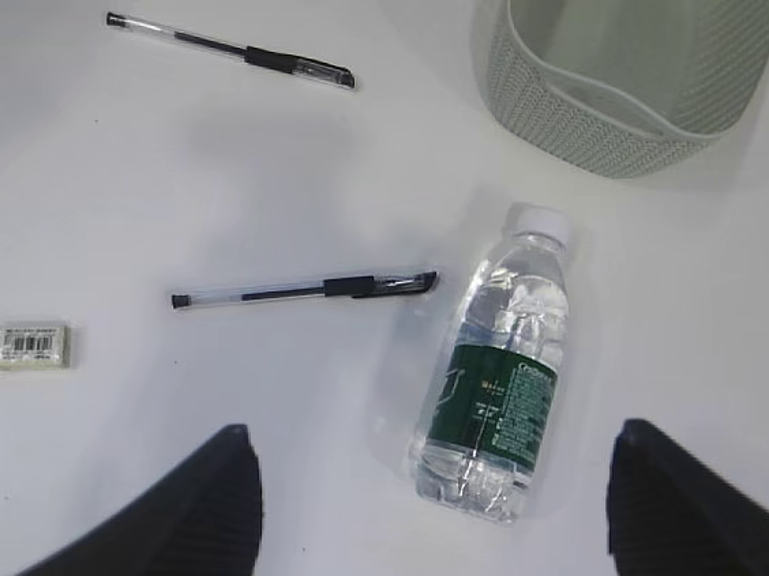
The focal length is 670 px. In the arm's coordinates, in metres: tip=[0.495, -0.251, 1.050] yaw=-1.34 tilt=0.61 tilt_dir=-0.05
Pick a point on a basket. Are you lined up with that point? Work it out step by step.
Basket: pixel (625, 68)
Going straight down, the gripper lands at: (334, 417)
Error right in the picture ~ 0.203 m
Error up in the picture ~ 0.242 m
Picture right, in the arm's axes = (cos(yaw), sin(yaw)) = (cos(-1.34), sin(-1.34)) = (0.229, -0.973)
Picture up, in the arm's axes = (-sin(yaw), cos(yaw)) = (0.973, 0.229)
Move = error right * picture right + error up * picture up = 0.203 * (0.229, -0.973) + 0.242 * (0.973, 0.229) = (0.282, -0.142) m
New position = tip + move = (0.495, -0.251) + (0.282, -0.142) = (0.777, -0.393) m
Distance to move = sqrt(0.282**2 + (-0.142)**2) = 0.316 m
Lined up (within 0.02 m)? 0.316 >= 0.02, so no
